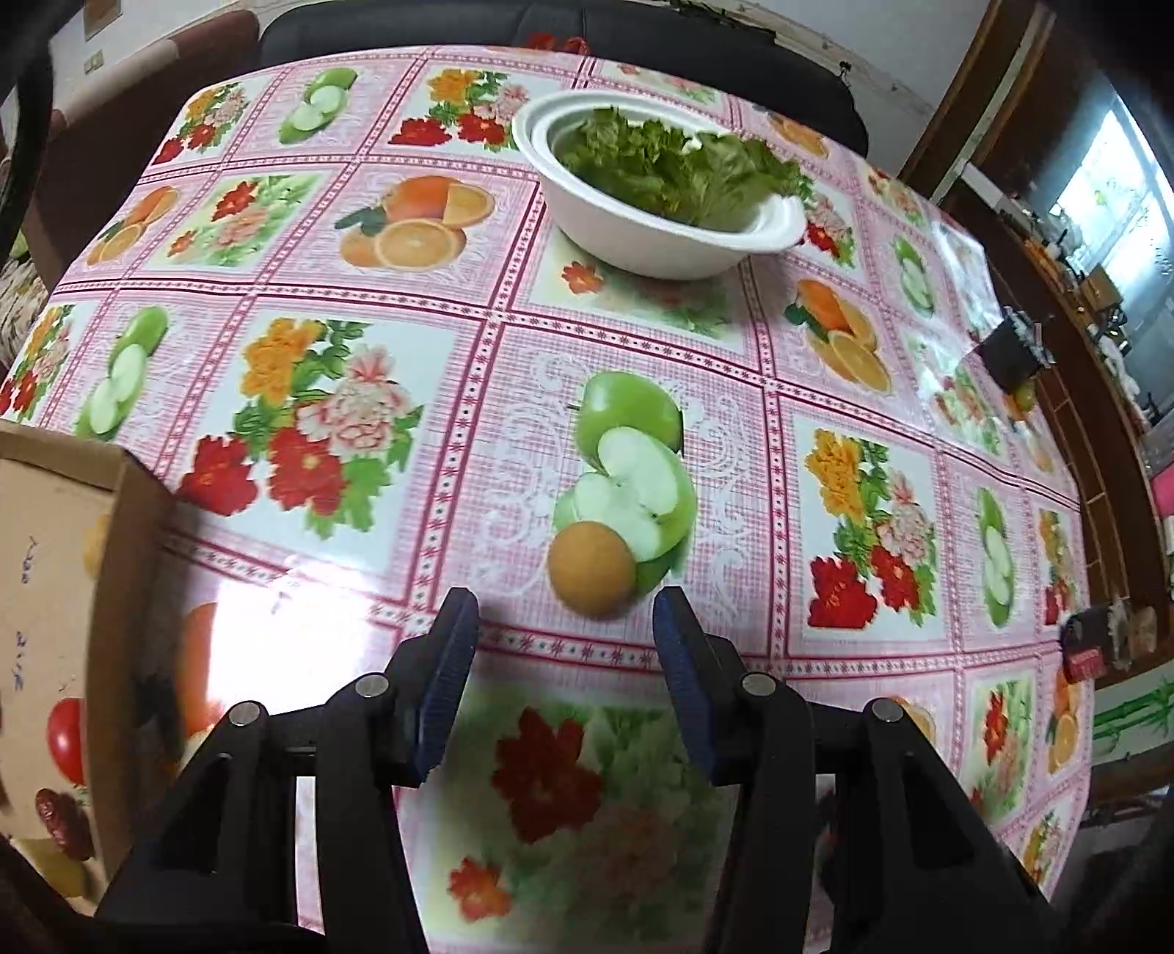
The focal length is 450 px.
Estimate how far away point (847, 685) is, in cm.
13.7
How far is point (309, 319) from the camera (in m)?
0.164
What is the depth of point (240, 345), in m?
0.154
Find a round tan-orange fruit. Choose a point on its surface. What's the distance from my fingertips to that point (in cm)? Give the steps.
Where the fingertips would meet: at (563, 599), depth ≈ 13.1 cm
Round tan-orange fruit: at (591, 569), depth ≈ 12.3 cm
Forward = object depth - fingertip depth = 12.3 - 13.1 = -0.8 cm
Right of the fingertips ≈ 0.7 cm
Down from the fingertips ≈ -1.1 cm
Straight-line distance = sqrt(forward^2 + right^2 + down^2) = sqrt((-0.8)^2 + 0.7^2 + (-1.1)^2) = 1.5 cm
